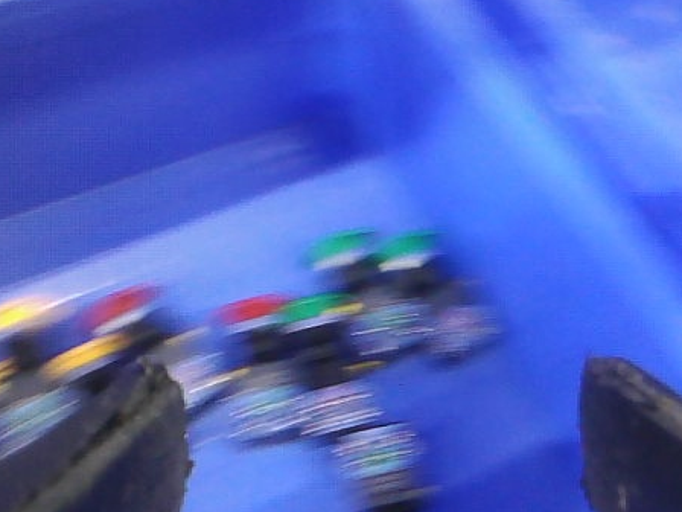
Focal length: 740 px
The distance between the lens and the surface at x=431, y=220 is 45.4 cm.
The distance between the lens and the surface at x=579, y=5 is 54.0 cm.
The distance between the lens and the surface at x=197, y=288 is 44.9 cm.
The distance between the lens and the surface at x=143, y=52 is 39.7 cm.
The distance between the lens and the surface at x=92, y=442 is 8.9 cm.
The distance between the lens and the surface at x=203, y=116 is 46.1 cm.
